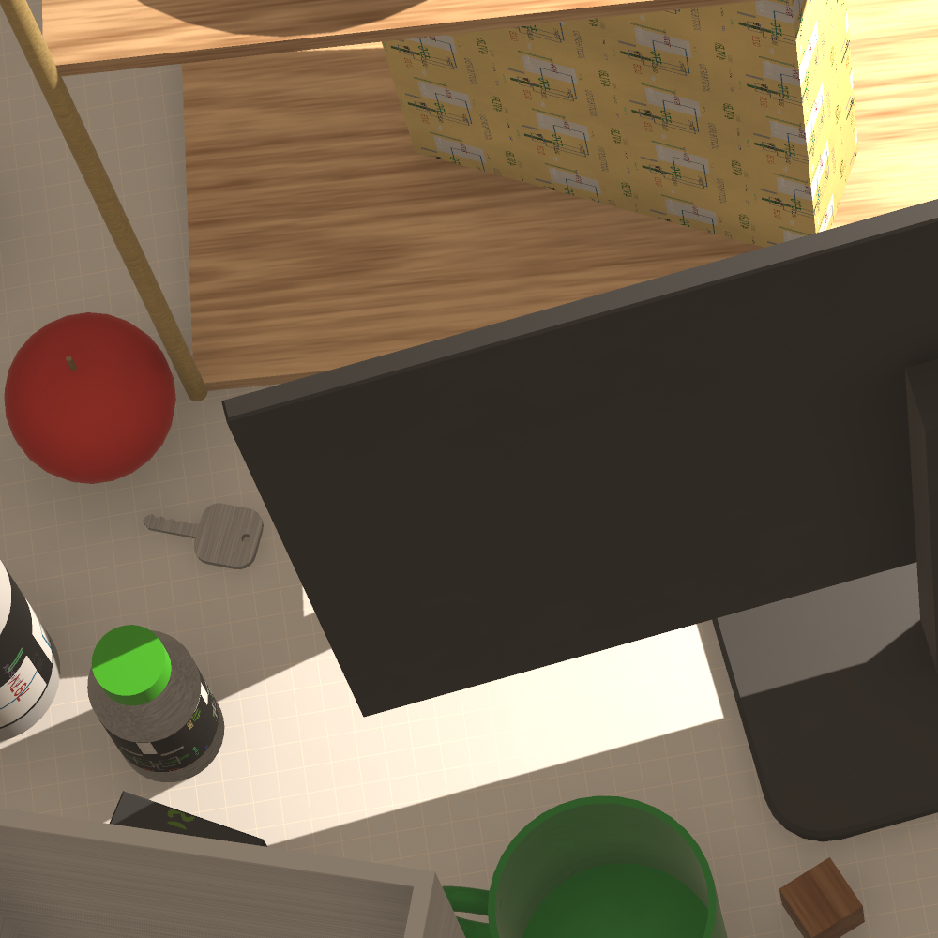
Q: Distance between the key at (x=218, y=535) and the cube at (x=822, y=902) please
Report lengths in m.
A: Around 0.31 metres
Q: How far away does the mug at (x=597, y=878) sit from the point where this was shot? Report lengths in m.
A: Around 1.71 metres
Q: Camera distance of the bottle at (x=155, y=703)? Report lengths in m.
A: Around 1.68 metres
Q: distance from camera to the cube at (x=822, y=902)? Report lengths in m.
A: Around 1.68 metres
